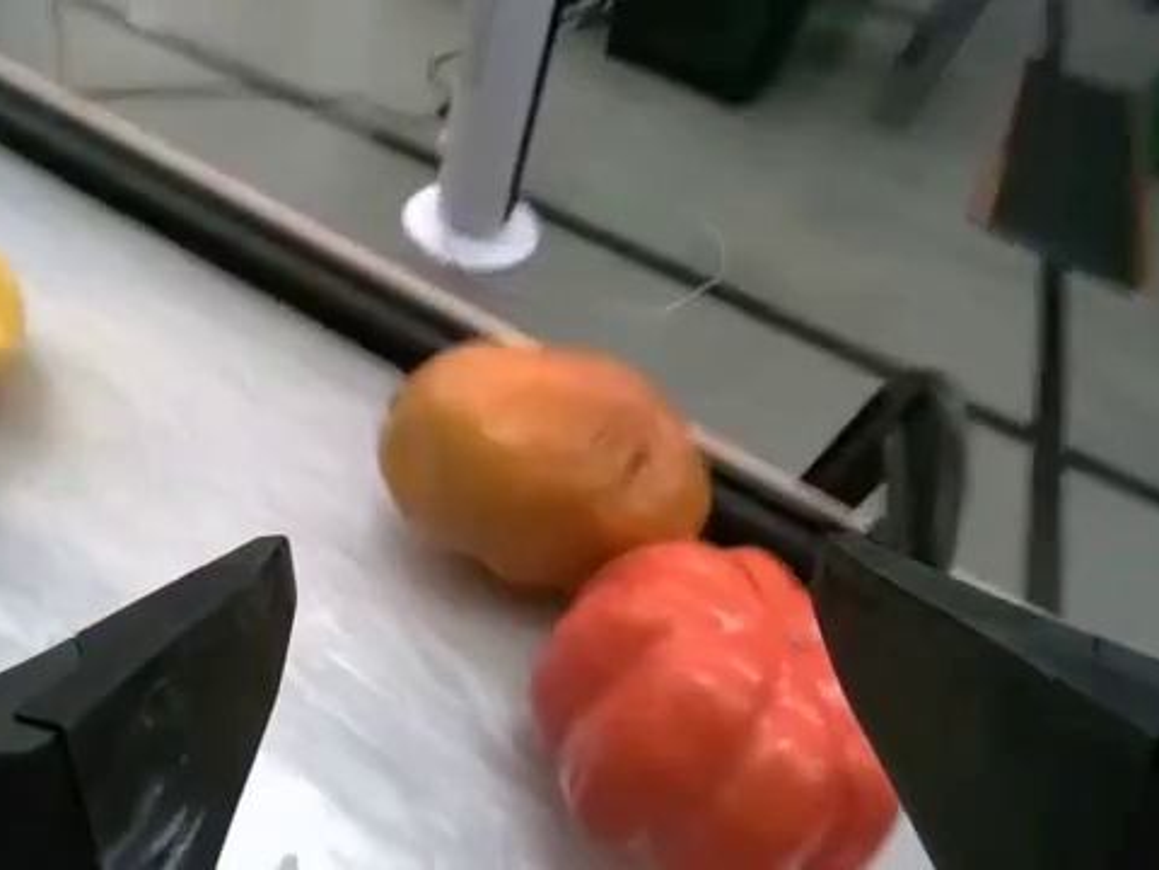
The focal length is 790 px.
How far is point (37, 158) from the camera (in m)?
0.33
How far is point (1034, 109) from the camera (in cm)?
258.5
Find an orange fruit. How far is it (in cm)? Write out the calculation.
Position in the image: (544, 467)
Endpoints: (382, 448), (708, 489)
Size in pixels = √((708 - 382)² + (489 - 448)²) = 329 px
Physical size ≈ 9.0 cm
Distance from the camera = focal length · physical size / size in pixels = 790 · 9.0 / 329 = 21.6 cm
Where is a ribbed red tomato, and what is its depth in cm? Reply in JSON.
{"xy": [715, 704], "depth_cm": 15.6}
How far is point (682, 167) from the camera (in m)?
2.00
